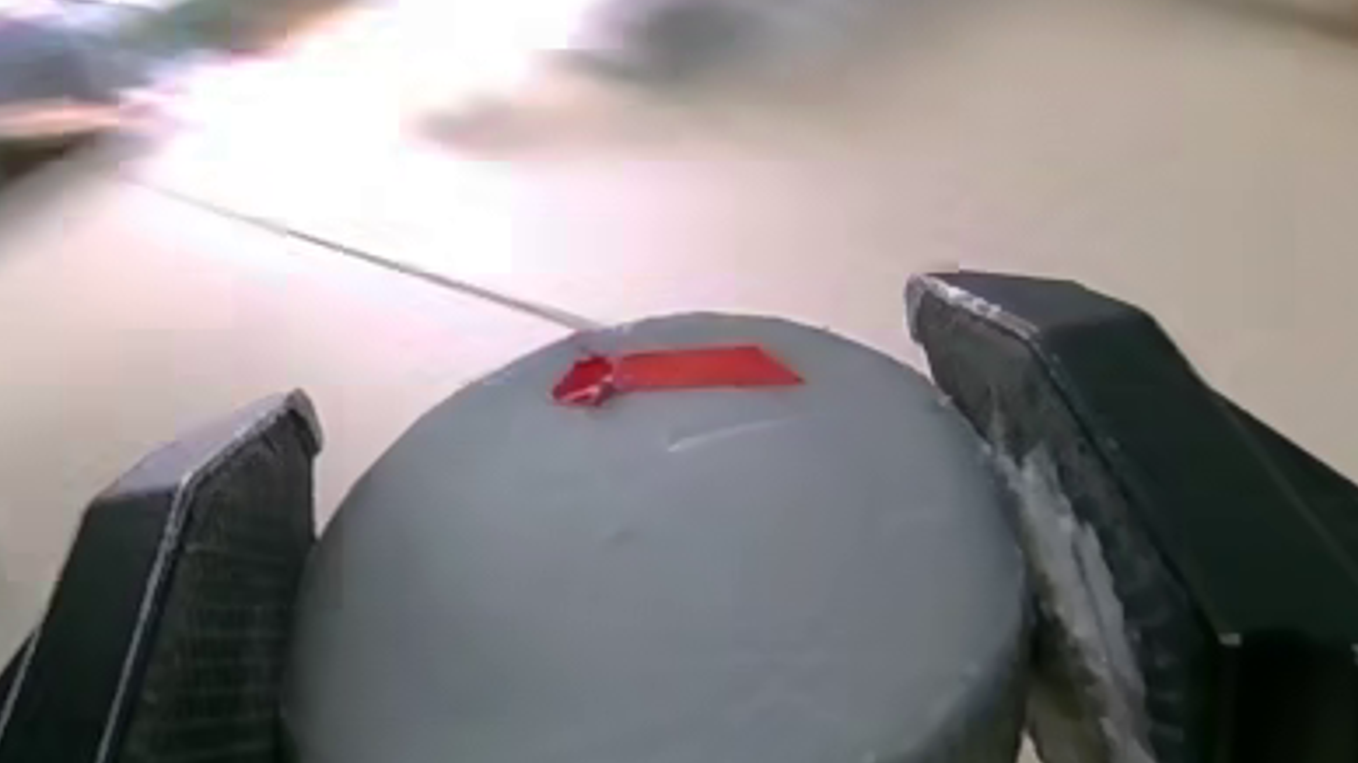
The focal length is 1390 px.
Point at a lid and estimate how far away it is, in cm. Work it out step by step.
Pixel: (659, 663)
Edges: (303, 762), (1020, 557)
Size in pixels = √((1020 - 303)² + (762 - 557)²) = 746 px
Physical size ≈ 4.2 cm
Depth = focal length · physical size / size in pixels = 1390 · 4.2 / 746 = 7.8 cm
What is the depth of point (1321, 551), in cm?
6.1
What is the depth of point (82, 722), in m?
0.065
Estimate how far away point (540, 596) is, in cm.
8.2
